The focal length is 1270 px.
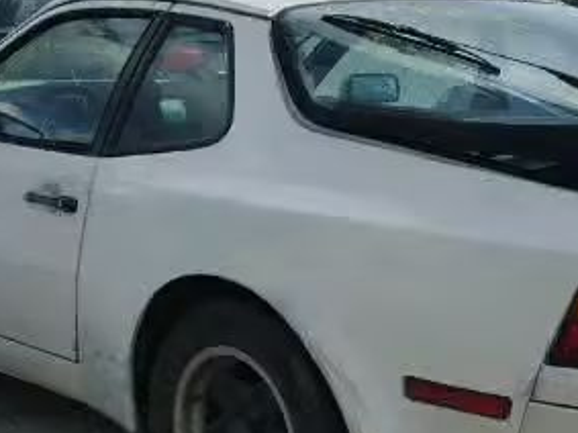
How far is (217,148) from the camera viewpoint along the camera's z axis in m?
3.18

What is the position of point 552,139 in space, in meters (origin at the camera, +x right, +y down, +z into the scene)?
(0.54, -0.16, 2.60)

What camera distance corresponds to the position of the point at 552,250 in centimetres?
253

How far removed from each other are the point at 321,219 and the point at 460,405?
523 millimetres

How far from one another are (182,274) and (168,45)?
71 centimetres

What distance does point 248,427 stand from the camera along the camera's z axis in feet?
10.4

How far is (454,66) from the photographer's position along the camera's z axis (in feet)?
10.7

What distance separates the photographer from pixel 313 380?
2.89 m

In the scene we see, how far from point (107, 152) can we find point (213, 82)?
38cm

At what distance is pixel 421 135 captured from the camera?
2.78m

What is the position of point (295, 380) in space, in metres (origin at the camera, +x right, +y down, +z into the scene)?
(0.01, 0.37, 2.91)

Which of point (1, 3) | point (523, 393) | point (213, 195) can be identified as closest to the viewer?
point (523, 393)

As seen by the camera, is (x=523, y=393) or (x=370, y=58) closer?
(x=523, y=393)

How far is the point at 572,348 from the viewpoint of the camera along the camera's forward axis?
2.55 metres

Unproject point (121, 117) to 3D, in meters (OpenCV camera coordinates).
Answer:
(-0.46, -0.27, 3.48)

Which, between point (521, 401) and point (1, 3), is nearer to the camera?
point (521, 401)

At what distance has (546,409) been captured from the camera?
2579 mm

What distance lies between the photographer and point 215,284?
312cm

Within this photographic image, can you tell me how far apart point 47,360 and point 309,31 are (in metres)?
1.23

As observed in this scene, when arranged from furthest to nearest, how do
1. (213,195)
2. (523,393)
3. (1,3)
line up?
(1,3) → (213,195) → (523,393)

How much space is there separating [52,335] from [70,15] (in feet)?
3.21

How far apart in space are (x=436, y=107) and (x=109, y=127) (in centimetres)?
98

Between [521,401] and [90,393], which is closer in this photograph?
[521,401]
